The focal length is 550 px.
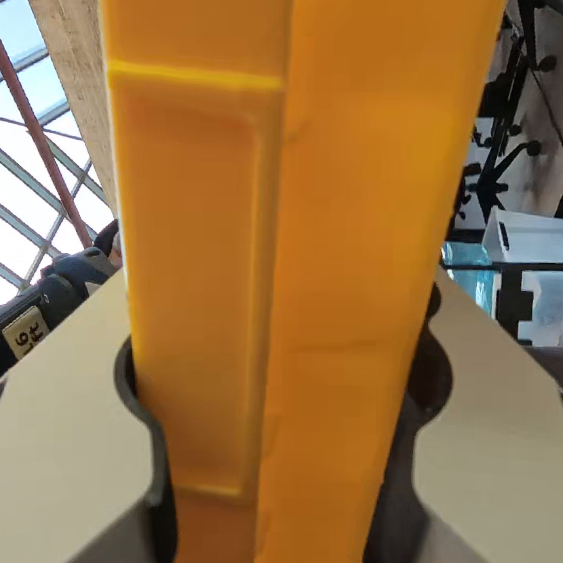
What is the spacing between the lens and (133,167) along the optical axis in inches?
3.27

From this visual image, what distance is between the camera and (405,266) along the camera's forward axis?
10.0 centimetres

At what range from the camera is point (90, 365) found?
0.094 meters

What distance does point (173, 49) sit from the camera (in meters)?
0.075

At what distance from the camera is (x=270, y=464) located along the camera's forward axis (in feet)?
0.401

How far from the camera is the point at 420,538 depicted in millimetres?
70

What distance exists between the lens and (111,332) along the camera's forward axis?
10.1 cm

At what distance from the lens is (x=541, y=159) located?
258.1 cm

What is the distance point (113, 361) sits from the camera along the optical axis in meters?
0.095
